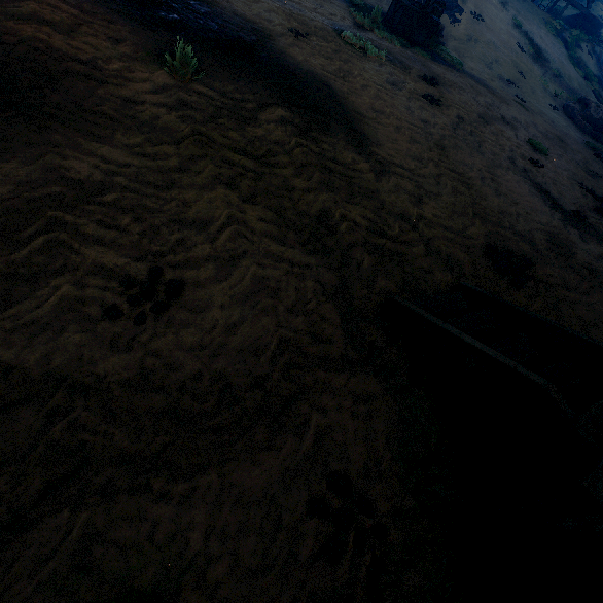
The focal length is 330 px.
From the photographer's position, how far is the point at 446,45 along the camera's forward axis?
523 inches

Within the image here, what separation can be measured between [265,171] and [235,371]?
2534mm

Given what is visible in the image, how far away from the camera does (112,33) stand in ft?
14.2

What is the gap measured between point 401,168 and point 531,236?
2695mm

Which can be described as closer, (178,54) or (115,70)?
(115,70)

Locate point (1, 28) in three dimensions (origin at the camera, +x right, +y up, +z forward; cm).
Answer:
(-326, 298, 360)

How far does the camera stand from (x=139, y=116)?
3611mm

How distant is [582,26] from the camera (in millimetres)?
24505

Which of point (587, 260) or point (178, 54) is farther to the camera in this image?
point (587, 260)

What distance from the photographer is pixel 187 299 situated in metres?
2.63

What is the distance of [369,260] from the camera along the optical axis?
3.70m

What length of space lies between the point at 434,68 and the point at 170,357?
39.1 feet

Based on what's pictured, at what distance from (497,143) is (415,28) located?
5844 millimetres

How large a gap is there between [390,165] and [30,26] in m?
4.85

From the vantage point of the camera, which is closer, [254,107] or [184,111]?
[184,111]

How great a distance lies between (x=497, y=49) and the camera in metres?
15.5

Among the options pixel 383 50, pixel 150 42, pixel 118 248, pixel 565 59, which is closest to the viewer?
pixel 118 248

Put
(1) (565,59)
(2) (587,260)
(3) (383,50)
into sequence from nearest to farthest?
(2) (587,260), (3) (383,50), (1) (565,59)

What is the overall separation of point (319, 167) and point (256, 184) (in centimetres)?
114

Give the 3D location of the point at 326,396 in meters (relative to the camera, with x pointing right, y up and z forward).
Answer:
(0.20, -0.75, 2.63)

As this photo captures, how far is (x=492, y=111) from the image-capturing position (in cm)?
969

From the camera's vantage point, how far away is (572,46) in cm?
2203

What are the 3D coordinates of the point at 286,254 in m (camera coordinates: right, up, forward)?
(-0.15, 0.47, 3.26)
